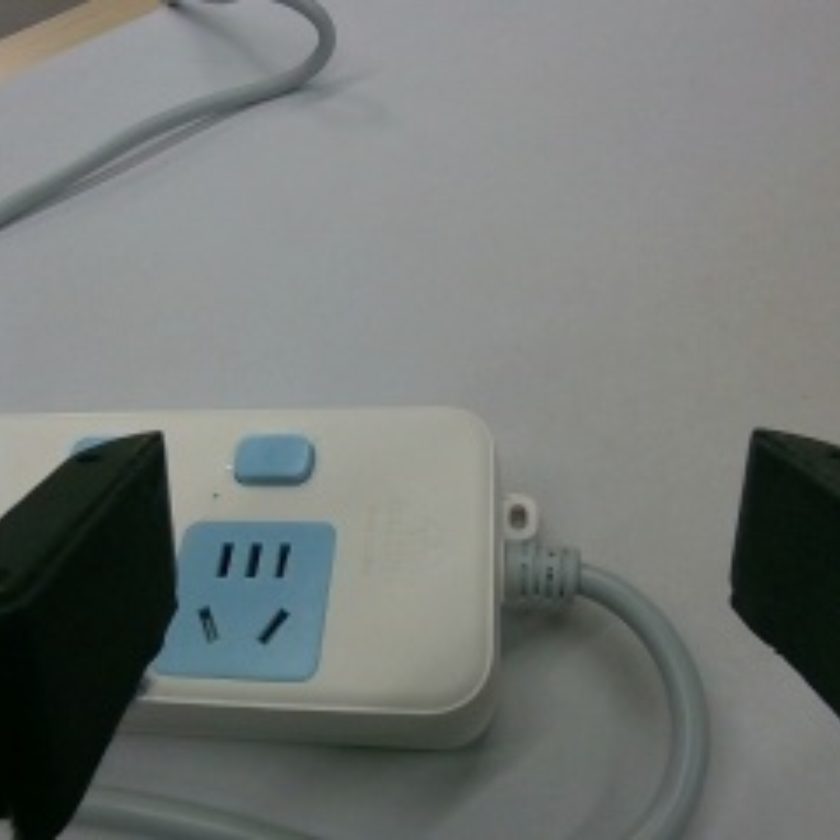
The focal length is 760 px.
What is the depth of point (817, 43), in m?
0.299
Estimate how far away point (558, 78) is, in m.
0.308
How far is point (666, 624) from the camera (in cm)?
15.7
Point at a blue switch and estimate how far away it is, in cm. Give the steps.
Location: (274, 456)
Endpoints: (236, 460), (313, 460)
Size in the image = 313 - 236 = 77 px
Actual size ~ 1.8 cm
Depth = focal length * actual size / size in the image = 760 * 1.8 / 77 = 17.8 cm
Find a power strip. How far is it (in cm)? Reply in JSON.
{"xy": [330, 645], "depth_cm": 15.2}
